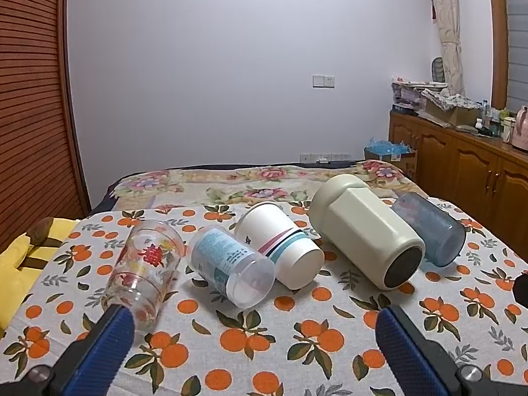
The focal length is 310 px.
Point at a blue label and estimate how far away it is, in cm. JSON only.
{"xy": [231, 265], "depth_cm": 27.5}
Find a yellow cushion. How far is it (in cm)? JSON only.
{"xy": [7, 274], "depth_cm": 41.3}
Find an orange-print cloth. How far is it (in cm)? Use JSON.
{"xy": [258, 390], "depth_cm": 21.0}
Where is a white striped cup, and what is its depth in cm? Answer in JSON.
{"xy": [281, 242], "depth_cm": 30.6}
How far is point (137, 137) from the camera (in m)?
2.085
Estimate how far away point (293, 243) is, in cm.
30.2
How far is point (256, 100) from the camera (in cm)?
209.9
